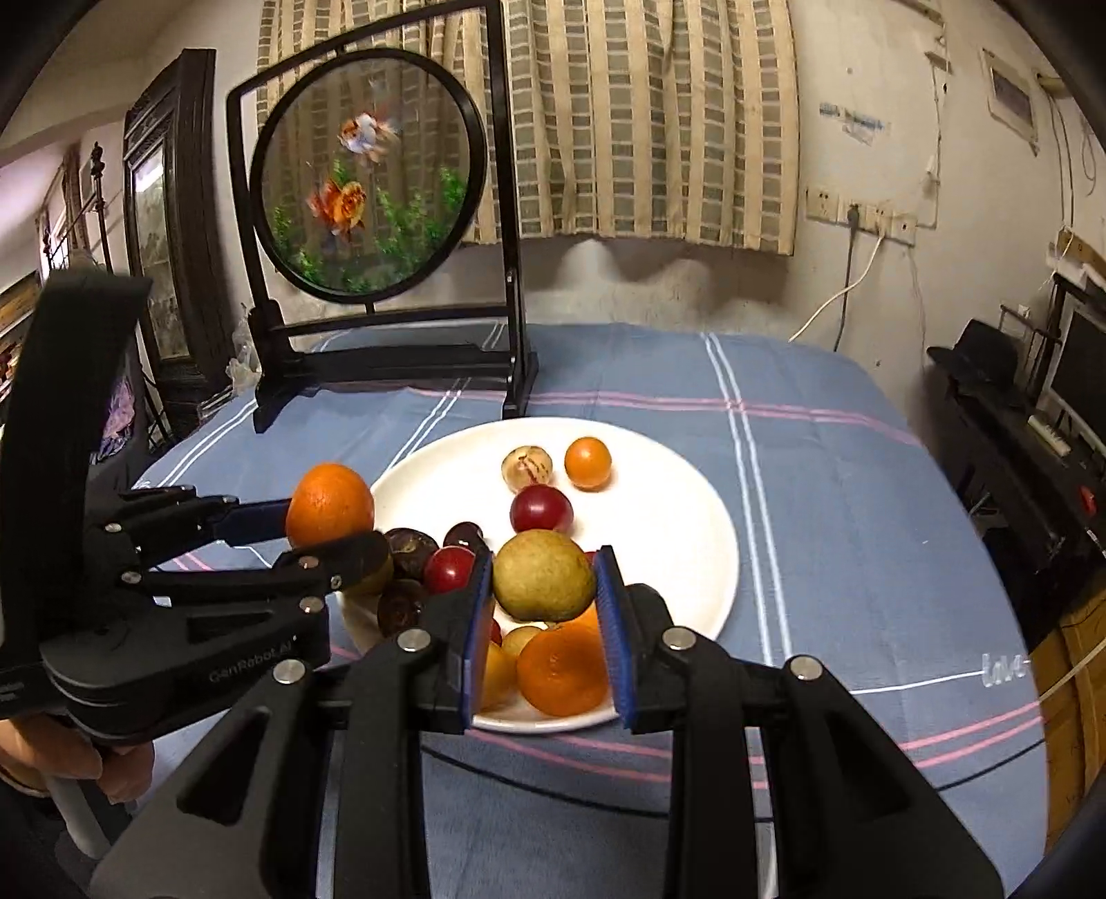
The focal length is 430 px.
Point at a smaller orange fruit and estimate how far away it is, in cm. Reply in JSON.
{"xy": [589, 457], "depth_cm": 31.3}
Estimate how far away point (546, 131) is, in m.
0.738
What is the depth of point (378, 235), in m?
0.385
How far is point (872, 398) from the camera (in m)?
0.405
